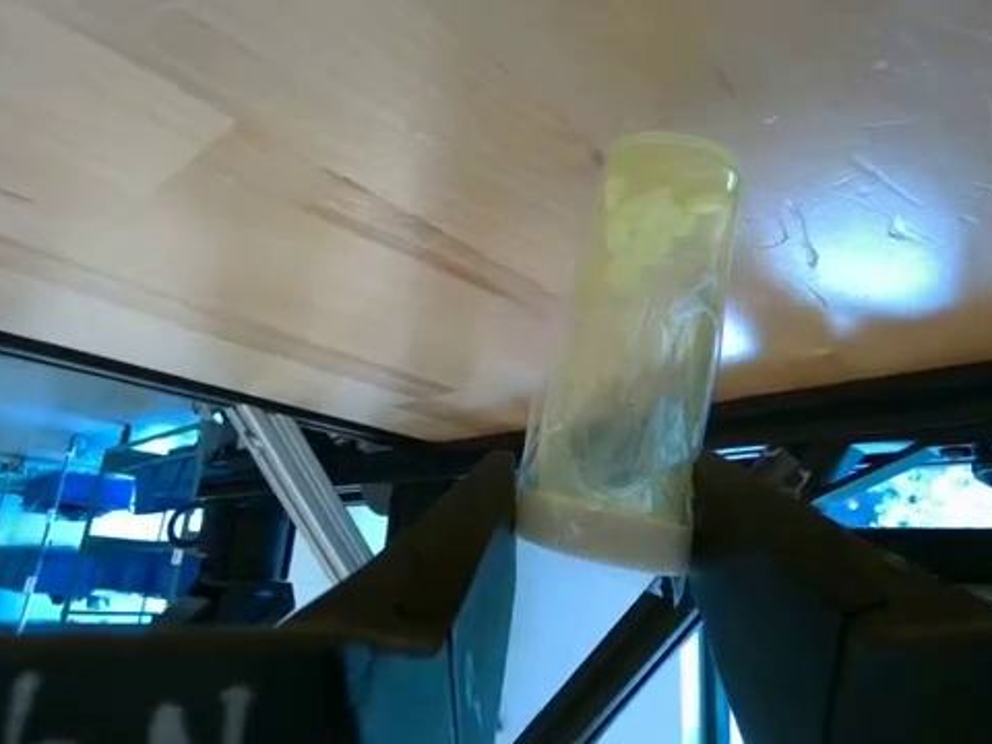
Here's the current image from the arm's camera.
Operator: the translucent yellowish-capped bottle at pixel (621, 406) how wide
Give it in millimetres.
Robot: 25 millimetres
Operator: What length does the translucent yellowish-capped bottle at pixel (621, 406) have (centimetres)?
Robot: 6.8 centimetres
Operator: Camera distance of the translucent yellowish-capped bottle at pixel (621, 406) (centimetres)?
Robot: 10.4 centimetres
